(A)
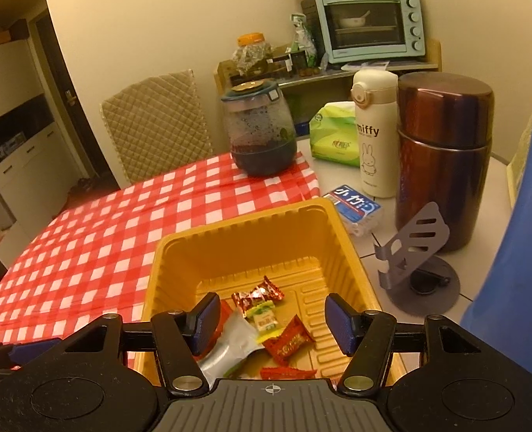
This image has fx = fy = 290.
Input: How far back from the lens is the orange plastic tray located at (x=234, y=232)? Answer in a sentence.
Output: It's 13.4 inches away.
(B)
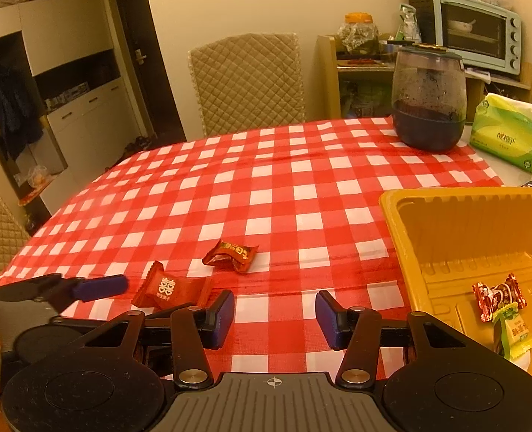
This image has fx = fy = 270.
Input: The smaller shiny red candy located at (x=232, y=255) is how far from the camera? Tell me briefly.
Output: Roughly 9.9 inches.
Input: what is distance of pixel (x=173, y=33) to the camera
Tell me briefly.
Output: Approximately 41.5 inches.
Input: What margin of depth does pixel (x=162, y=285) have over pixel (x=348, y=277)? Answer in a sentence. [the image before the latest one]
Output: The gap is 1.7 inches.
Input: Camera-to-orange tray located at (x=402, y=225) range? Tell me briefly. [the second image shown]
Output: 6.8 inches from the camera.
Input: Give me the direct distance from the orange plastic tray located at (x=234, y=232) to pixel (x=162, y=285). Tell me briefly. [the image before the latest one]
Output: Somewhere around 4.1 inches.
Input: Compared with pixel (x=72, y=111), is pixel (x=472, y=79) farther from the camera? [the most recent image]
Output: No
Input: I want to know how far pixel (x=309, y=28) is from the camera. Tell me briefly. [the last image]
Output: 39.5 inches from the camera.
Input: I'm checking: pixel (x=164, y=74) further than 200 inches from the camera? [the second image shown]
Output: No
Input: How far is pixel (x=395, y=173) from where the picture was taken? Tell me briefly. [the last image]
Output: Estimated at 13.2 inches.
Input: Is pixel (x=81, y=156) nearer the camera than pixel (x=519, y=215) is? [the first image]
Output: No
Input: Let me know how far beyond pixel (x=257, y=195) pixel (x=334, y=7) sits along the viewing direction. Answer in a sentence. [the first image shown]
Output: The gap is 14.8 inches.
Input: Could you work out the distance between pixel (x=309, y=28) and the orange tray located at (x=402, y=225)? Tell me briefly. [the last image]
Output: Around 46.4 inches.
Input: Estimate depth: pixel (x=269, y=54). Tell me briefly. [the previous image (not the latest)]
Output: 41.8 inches from the camera.
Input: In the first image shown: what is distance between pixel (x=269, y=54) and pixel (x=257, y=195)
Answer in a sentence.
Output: I'd say 33.3 inches.
